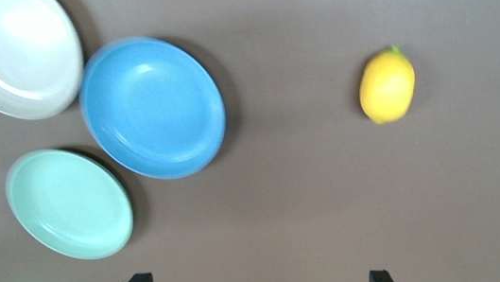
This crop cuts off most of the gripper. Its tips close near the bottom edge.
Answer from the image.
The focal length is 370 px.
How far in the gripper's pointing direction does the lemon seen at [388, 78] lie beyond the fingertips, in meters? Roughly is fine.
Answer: Roughly 0.26 m.
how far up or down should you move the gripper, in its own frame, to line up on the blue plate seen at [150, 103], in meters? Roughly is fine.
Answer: Move 0.07 m up.
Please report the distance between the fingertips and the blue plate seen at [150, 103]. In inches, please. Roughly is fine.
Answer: 16 in from the fingertips.
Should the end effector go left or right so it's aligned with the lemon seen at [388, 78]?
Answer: Right, no doubt.
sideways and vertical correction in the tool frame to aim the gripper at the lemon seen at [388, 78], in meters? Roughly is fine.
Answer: You'd move 0.13 m right and 0.10 m up.
